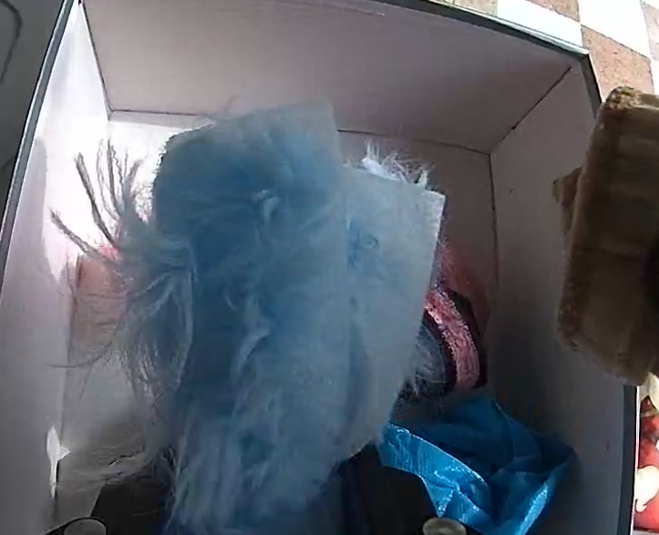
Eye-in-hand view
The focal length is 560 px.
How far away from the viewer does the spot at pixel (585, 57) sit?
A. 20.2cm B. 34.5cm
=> A
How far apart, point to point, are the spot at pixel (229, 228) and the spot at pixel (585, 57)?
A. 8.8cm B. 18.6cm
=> B
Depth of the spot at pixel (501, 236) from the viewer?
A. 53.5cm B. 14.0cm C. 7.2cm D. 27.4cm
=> D
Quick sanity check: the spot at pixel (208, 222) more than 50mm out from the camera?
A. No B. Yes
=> B
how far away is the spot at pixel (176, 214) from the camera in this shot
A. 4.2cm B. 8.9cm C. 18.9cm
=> B
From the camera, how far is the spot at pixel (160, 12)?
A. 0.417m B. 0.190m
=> B
